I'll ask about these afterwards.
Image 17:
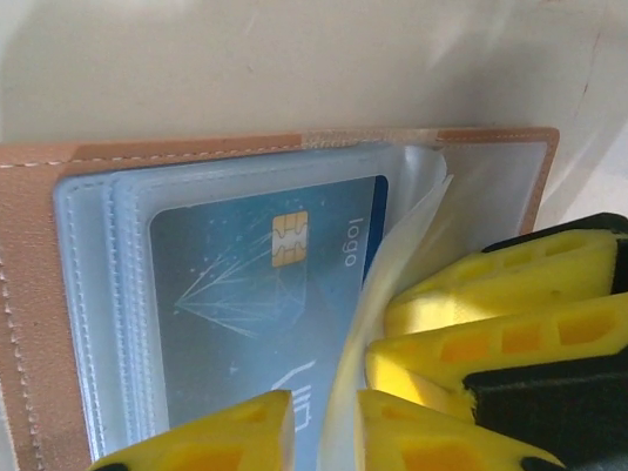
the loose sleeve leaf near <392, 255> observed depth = 0.121 metres.
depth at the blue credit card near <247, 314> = 0.097 metres.
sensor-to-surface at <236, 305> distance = 0.095 metres.
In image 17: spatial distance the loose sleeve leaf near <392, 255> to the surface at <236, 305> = 0.046 metres.
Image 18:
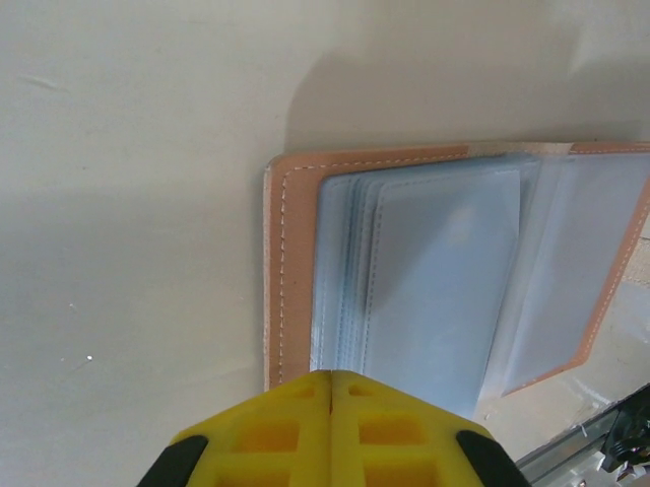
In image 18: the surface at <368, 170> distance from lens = 0.091 metres.
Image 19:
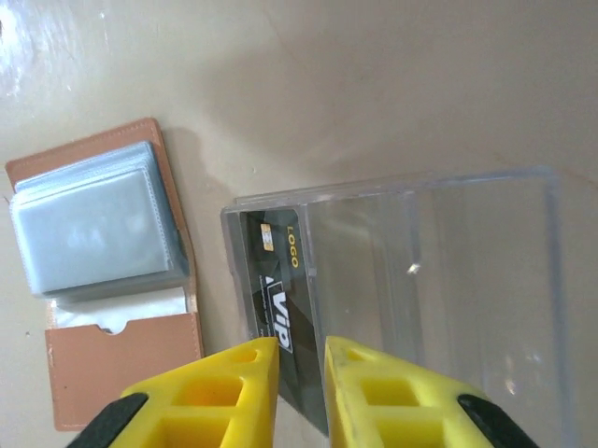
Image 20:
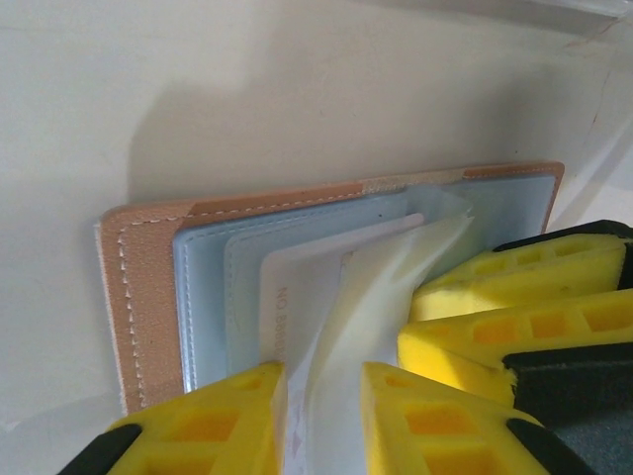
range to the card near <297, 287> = 0.095 metres.
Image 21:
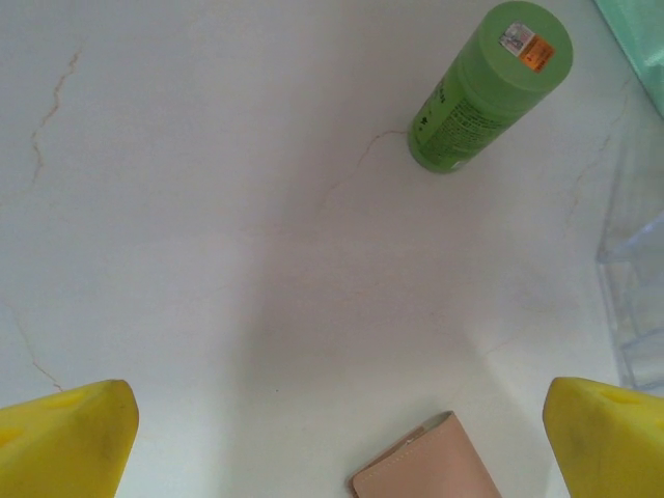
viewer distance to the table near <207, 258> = 0.258 metres.
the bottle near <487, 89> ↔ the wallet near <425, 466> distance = 0.206 metres.
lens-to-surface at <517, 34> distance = 0.193 metres.
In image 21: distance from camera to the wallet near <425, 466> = 0.231 metres.
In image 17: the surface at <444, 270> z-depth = 0.140 metres.
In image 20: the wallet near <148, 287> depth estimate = 0.078 metres.
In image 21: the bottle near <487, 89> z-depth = 0.199 metres.
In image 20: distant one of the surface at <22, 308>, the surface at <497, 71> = The surface at <497, 71>.
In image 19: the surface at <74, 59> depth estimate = 0.198 metres.
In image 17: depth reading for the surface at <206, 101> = 0.086 metres.
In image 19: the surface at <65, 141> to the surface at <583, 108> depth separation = 0.068 metres.
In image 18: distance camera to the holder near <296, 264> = 0.091 metres.
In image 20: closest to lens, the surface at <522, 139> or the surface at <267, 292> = The surface at <267, 292>.
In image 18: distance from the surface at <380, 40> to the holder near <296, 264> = 0.053 metres.
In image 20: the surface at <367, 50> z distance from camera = 0.088 metres.
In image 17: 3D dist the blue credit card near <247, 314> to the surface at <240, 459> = 0.034 metres.
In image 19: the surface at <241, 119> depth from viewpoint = 0.176 metres.
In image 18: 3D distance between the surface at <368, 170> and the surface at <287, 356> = 0.051 metres.
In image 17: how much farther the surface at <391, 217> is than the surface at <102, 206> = 0.042 metres.
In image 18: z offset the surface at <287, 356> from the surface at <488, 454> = 0.044 metres.
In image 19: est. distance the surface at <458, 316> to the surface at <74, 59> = 0.235 metres.
